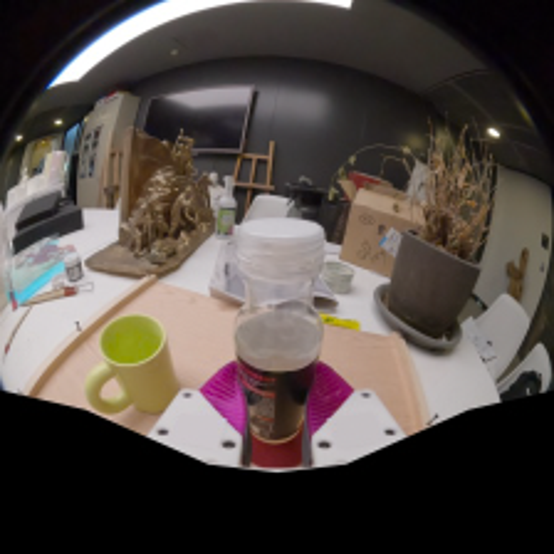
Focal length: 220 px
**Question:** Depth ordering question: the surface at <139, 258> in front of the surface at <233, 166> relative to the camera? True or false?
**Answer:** true

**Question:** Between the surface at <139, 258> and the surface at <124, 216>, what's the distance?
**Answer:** roughly 18.0 centimeters

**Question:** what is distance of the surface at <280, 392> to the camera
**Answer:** roughly 10.6 centimeters

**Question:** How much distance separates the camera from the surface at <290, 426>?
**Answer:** roughly 13.5 centimeters

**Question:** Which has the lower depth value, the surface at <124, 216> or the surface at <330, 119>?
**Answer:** the surface at <124, 216>

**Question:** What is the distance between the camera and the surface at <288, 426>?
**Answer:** roughly 13.3 centimeters

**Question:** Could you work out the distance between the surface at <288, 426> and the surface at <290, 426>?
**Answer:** roughly 0.3 centimeters

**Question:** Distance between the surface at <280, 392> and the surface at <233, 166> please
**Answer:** roughly 252.1 centimeters

